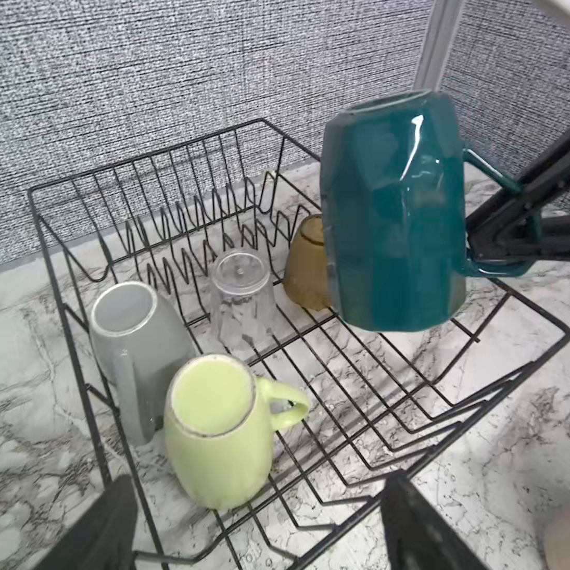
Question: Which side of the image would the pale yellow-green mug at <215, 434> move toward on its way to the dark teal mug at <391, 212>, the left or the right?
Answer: Right.

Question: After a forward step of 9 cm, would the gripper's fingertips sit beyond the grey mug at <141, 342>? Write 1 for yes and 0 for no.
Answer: 0

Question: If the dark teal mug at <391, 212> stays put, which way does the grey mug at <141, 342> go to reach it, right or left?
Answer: Right.

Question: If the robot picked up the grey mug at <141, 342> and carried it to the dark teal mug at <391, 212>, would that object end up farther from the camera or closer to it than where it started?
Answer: Closer.

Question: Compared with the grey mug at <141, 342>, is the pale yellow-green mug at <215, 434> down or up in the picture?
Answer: Down.

